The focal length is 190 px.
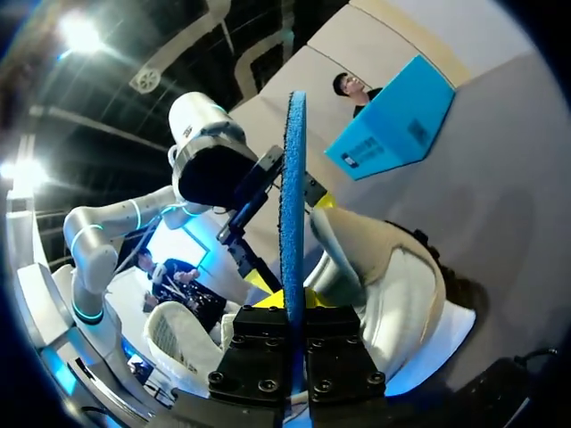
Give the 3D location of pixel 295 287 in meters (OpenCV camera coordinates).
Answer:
(-0.001, 0.030, 0.080)

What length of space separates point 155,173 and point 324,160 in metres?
4.708

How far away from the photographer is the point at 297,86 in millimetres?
1587

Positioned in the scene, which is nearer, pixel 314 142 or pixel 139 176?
pixel 314 142

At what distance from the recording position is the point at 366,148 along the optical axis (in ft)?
1.301

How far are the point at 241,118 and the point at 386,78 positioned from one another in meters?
1.537

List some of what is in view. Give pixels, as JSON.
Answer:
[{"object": "shoe", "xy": [397, 293]}, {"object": "insole", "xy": [293, 196]}]

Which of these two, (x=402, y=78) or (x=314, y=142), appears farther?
(x=314, y=142)

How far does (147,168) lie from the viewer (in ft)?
11.854

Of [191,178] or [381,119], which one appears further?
[381,119]

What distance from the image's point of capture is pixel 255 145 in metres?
1.577

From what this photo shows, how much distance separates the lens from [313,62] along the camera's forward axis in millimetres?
1456

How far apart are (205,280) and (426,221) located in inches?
80.59

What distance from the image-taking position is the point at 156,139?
3354 mm

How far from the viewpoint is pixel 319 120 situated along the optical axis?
169.4 cm

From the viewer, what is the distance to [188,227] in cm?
180.7

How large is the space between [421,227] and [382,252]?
14.9 cm

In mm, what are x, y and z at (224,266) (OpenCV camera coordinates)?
(-782, 499, 1855)
